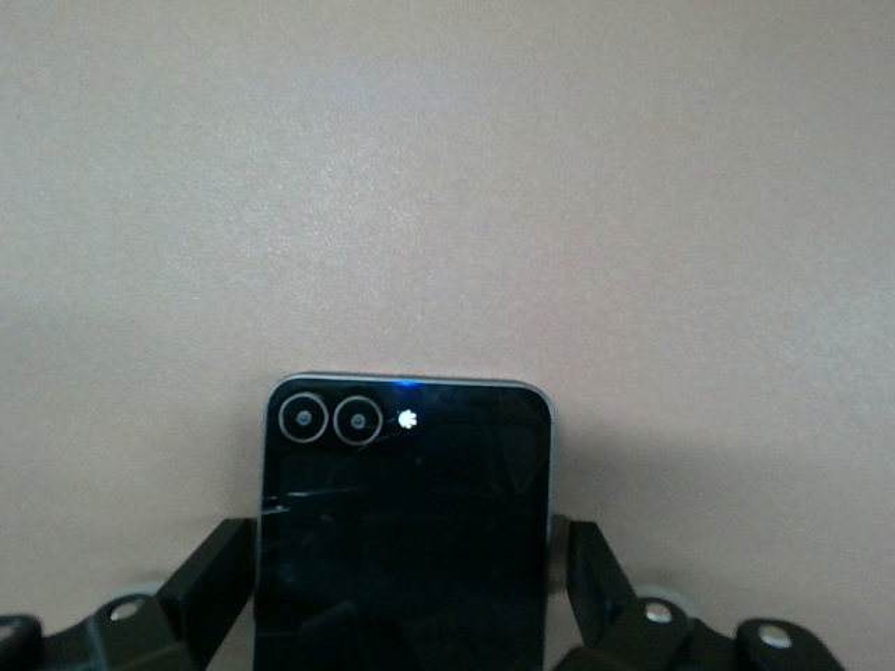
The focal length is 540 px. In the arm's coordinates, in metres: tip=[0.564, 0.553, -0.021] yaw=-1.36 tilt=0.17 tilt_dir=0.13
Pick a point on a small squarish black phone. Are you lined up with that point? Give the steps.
Small squarish black phone: at (404, 474)
Spot straight below the gripper: (415, 534)
Offset right in the image ≈ -0.001 m
Offset up in the image ≈ 0.024 m
Image right, in the arm's axes = (cos(yaw), sin(yaw)) = (cos(-1.36), sin(-1.36)) = (0.209, -0.978)
Image up, in the arm's axes = (-sin(yaw), cos(yaw)) = (0.978, 0.209)
Move = offset right * image right + offset up * image up = -0.001 * (0.209, -0.978) + 0.024 * (0.978, 0.209) = (0.023, 0.006) m
Goal = tip + move = (0.564, 0.553) + (0.023, 0.006) = (0.587, 0.559) m
Length of the move = sqrt(0.023^2 + 0.006^2) = 0.024 m
Lined up (within 0.02 m)? 0.024 >= 0.02, so no
